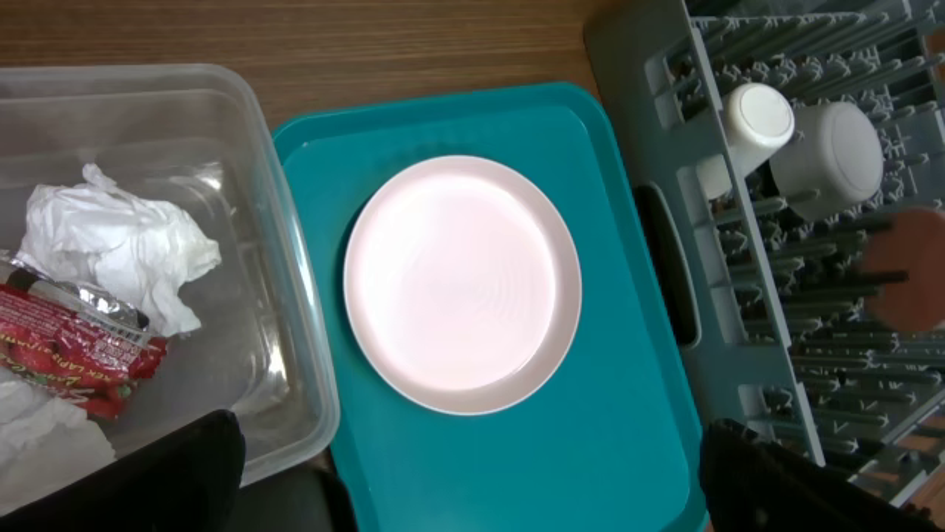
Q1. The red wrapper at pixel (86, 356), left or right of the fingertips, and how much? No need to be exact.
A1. Estimate: 19 centimeters to the left.

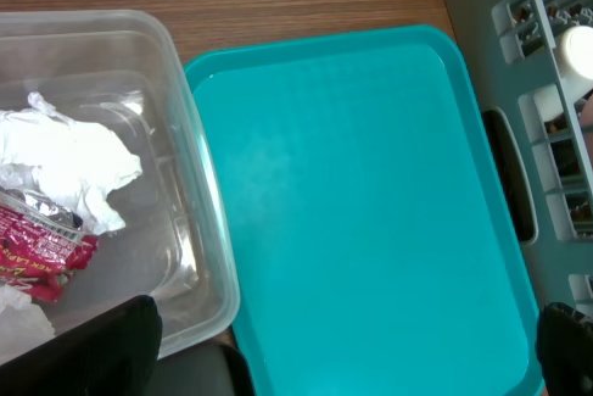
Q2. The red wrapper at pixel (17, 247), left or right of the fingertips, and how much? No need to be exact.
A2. Estimate: 19 centimeters to the left.

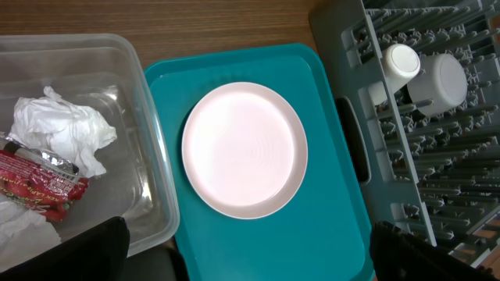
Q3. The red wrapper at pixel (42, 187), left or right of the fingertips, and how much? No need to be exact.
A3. Estimate: 19 centimeters to the left.

